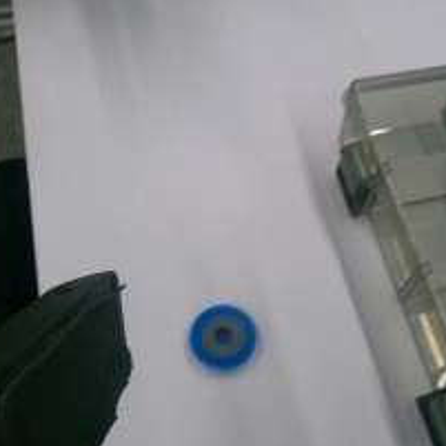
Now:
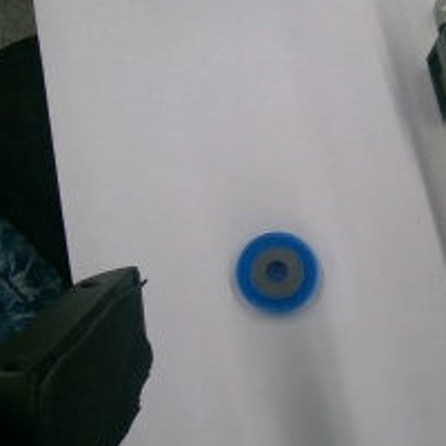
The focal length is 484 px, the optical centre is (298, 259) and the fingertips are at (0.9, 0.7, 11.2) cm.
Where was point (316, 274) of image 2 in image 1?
[255, 337]
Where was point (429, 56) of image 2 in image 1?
[336, 171]
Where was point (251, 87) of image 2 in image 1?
[201, 192]
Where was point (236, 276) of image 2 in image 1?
[189, 341]
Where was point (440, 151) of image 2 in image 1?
[350, 239]
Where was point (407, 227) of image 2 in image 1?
[328, 297]
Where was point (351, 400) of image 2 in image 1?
[289, 442]
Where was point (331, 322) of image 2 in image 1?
[270, 376]
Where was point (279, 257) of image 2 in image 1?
[225, 324]
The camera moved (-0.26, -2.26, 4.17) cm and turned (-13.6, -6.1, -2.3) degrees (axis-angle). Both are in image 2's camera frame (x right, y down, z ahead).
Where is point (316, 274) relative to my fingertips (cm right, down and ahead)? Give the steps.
Same point in image 1: (255, 337)
Lens distortion: small
Without the rotation = (255, 337) rotated by (13.6, 6.1, 2.3) degrees = (306, 220)
Parallax in y = 220 - 274 = -54 px
Pixels from centre = 220 - 259 = -39 px
Depth = (focal length × move down - pixels from centre × move ahead) / parallax = (484 × (-2.26) - (-39) × 4.17) / (-54) = (-1093.84 - (-162.63)) / (-54) = -931.21 / (-54) = 17.2 cm
Right of the camera = (x - centre x) × depth / focal length = (316 - 298) × 17.2 / 484 = 0.6 cm
Down from the camera = (y - centre y) × depth / focal length = (274 - 259) × 17.2 / 484 = 0.5 cm
Offset = (right, down, depth) - fingertips = (0.6, 0.5, 17.2) - (0.9, 0.7, 11.2) = (-0.3, -0.2, 6.0) cm
Between the fingers? no
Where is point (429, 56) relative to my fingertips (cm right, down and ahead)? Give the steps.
Same point in image 1: (336, 171)
Lens distortion: small
Without the rotation = (336, 171) rotated by (13.6, 6.1, 2.3) degrees = (400, 45)
Parallax in x = 400 - 429 = -29 px
Pixels from centre = 400 - 298 = 102 px
Depth = (focal length × move right - pixels from centre × move ahead) / parallax = (484 × (-0.26) - 102 × 4.17) / (-29) = (-125.84 - 425.34) / (-29) = -551.18 / (-29) = 19.0 cm
Right of the camera = (x - centre x) × depth / focal length = (429 - 298) × 19.0 / 484 = 5.1 cm
Down from the camera = (y - centre y) × depth / focal length = (56 - 259) × 19.0 / 484 = -8.0 cm
Offset = (right, down, depth) - fingertips = (5.1, -8.0, 19.0) - (0.9, 0.7, 11.2) = (4.2, -8.7, 7.8) cm
Between the fingers? no
